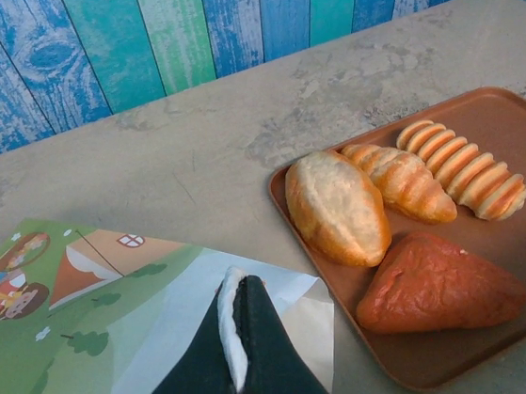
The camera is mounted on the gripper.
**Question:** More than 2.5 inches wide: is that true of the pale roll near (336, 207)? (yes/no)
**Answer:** Yes

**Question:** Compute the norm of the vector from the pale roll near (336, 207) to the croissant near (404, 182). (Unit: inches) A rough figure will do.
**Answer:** 3 inches

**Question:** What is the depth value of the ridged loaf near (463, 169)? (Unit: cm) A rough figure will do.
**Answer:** 39 centimetres

